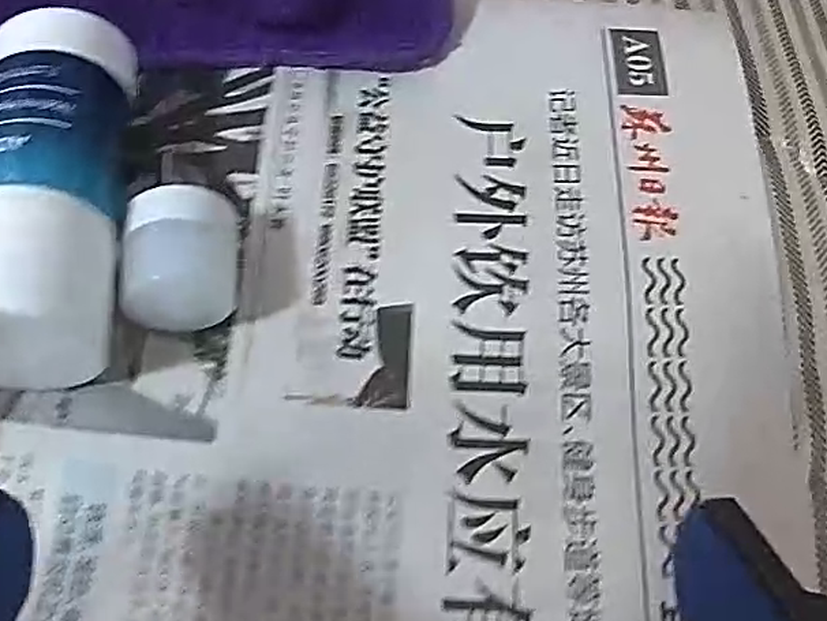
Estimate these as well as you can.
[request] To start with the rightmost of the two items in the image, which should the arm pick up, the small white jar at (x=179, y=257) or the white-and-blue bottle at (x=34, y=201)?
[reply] the small white jar
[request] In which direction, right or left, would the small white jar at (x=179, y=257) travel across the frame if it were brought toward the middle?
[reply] right
